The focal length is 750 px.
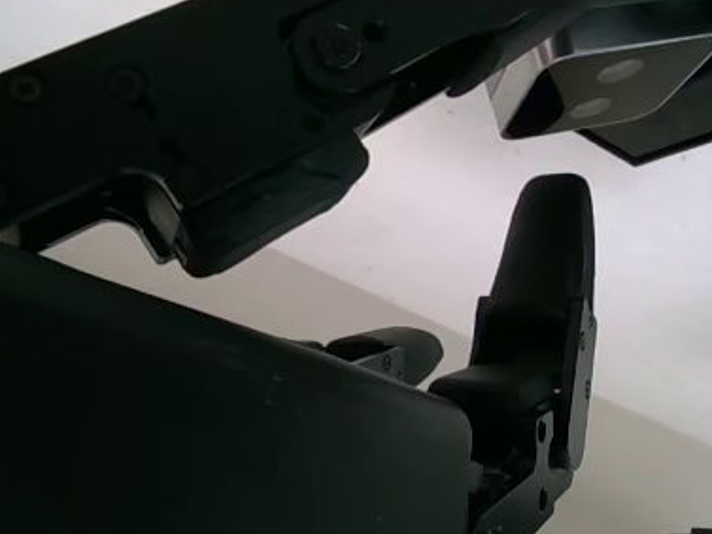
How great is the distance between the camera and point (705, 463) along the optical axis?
1.023 m

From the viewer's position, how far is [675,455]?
1.027 m

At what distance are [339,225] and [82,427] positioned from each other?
47.8 cm

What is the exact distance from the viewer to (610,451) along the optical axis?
3.375 feet

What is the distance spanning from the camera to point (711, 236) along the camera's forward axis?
318 millimetres

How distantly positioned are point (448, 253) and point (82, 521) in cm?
44.9

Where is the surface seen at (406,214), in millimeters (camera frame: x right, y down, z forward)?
(32, -33, 454)

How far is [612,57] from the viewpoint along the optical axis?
13.7cm

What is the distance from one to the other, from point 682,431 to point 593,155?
55.7 centimetres

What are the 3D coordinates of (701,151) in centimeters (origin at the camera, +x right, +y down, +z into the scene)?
(12.5, -4.2, 25.8)

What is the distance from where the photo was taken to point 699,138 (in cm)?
18.2

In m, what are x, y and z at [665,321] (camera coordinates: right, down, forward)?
(0.193, 0.034, 0.452)

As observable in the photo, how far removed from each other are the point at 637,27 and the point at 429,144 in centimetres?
21.0

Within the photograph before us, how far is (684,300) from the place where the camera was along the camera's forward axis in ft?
1.330

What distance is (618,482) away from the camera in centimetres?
102.9

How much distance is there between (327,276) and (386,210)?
0.851 feet

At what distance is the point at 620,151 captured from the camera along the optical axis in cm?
20.4

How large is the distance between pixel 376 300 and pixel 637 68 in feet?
1.927
